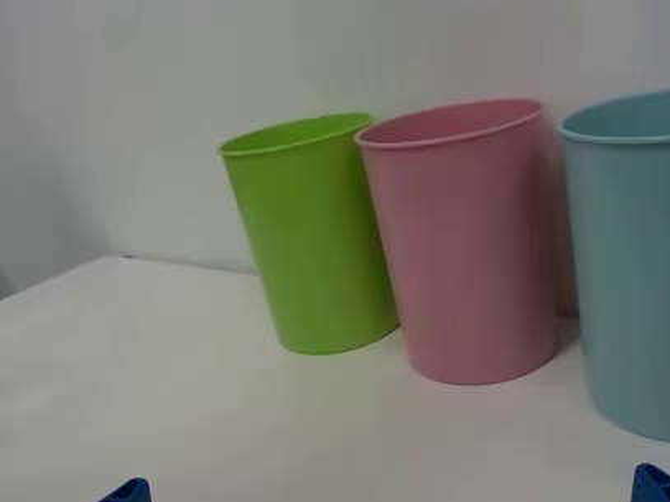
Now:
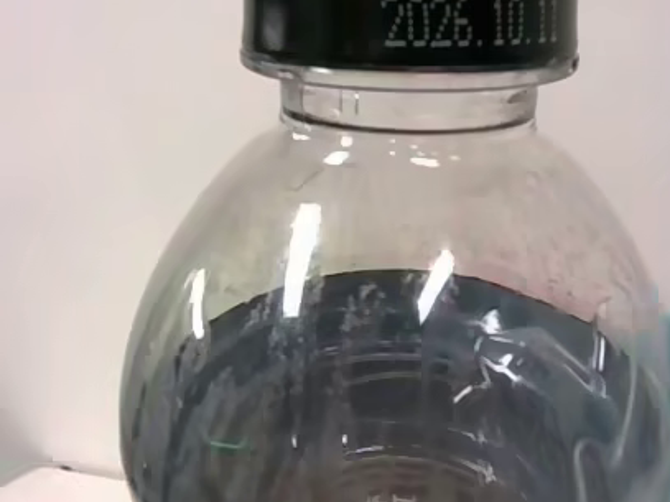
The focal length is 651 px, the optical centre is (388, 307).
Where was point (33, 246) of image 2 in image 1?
[118, 47]
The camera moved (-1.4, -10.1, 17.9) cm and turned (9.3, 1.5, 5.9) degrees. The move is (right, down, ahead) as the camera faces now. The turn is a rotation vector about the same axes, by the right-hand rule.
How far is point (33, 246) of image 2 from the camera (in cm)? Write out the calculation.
Match in image 1: (118, 47)
Lens distortion: small
With the camera's turn undone = (118, 47) rotated by (-9.3, -1.5, -5.9) degrees = (92, 189)
Shift in x = 92 - 33 = 59 px
Pixels from centre = 92 - 388 = -296 px
Depth = (focal length * move right - pixels from centre * move ahead) / shift = (651 * (-1.4) - (-296) * 17.9) / 59 = (-911.4 - (-5298.4)) / 59 = 4387 / 59 = 74.4 cm
